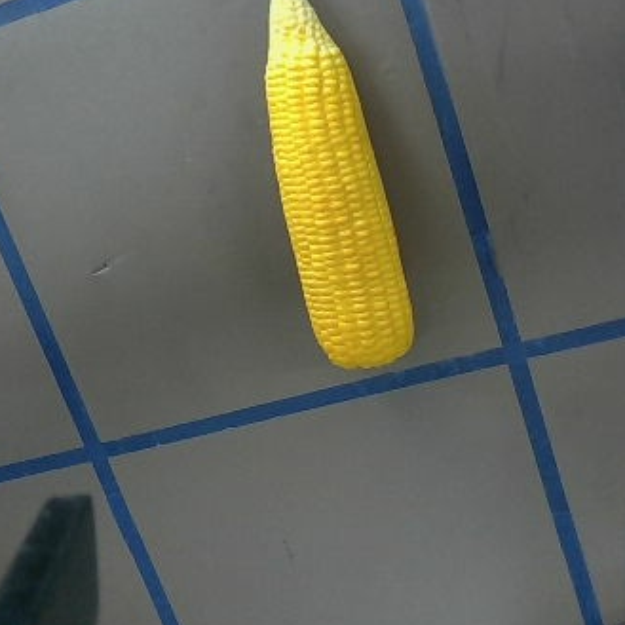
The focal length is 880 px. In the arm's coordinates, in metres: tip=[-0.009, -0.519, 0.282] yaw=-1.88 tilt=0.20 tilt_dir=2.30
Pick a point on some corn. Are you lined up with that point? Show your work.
Corn: pixel (335, 208)
Spot straight below the gripper: (372, 172)
Offset right in the image ≈ -0.017 m
Offset up in the image ≈ -0.014 m
Image right, in the arm's axes = (cos(yaw), sin(yaw)) = (cos(-1.88), sin(-1.88)) = (-0.304, -0.953)
Image up, in the arm's axes = (-sin(yaw), cos(yaw)) = (0.953, -0.304)
Move = offset right × image right + offset up × image up = -0.017 × (-0.304, -0.953) + (-0.014) × (0.953, -0.304) = (-0.008, 0.020) m
New position = tip + move = (-0.009, -0.519) + (-0.008, 0.020) = (-0.017, -0.499) m
Distance to move = √((-0.008)² + 0.020²) = 0.022 m
Lined up (within 0.02 m)? 0.022 ≥ 0.02, so no
